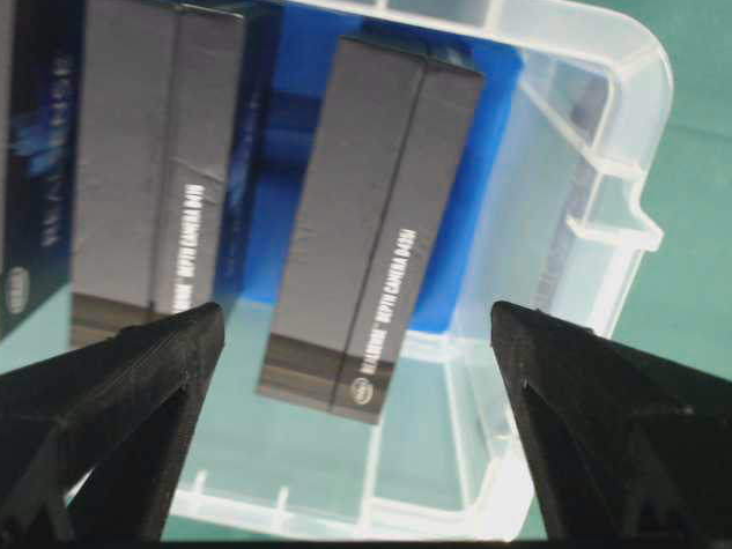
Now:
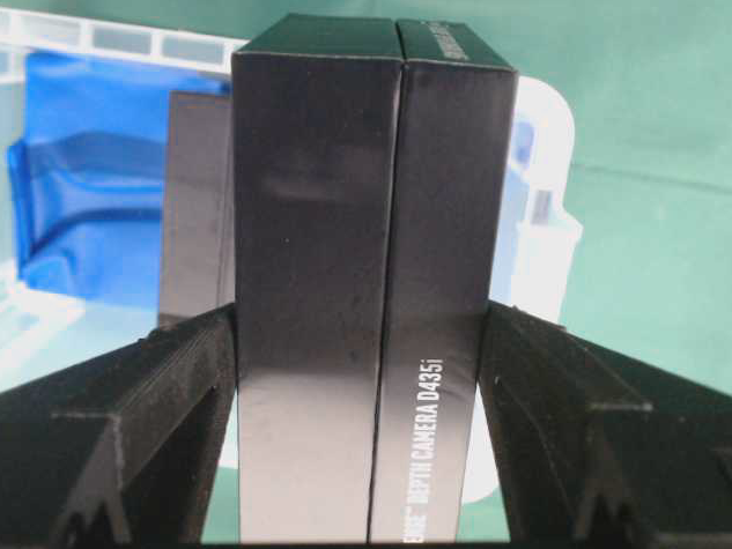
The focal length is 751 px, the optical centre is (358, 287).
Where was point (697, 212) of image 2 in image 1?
out of view
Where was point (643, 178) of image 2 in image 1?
[700, 144]
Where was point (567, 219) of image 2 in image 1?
[642, 220]
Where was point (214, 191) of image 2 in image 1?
[149, 141]
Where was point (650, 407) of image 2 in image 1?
on the gripper
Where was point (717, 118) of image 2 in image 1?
out of view
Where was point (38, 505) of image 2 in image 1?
on the gripper
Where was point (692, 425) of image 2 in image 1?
on the gripper
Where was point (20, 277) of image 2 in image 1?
out of view
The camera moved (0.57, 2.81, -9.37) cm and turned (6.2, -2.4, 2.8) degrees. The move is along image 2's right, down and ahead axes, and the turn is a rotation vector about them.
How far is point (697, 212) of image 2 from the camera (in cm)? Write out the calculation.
Match in image 1: out of view, so can't triangulate
Depth ≈ 46.2 cm
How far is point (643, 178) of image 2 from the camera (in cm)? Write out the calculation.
Match in image 1: (700, 144)
Lens distortion: small
With the camera's turn undone = (700, 144) rotated by (-6.2, 2.4, -2.8) degrees = (727, 208)
Parallax in x = 727 - 643 = 84 px
Pixels from centre = 727 - 358 = 369 px
Depth = (focal length · move right - pixels from centre · move ahead) / parallax = (751 · 0.57 - 369 · (-9.37)) / 84 = (428.07 - (-3457.53)) / 84 = 3885.6 / 84 = 46.3 cm
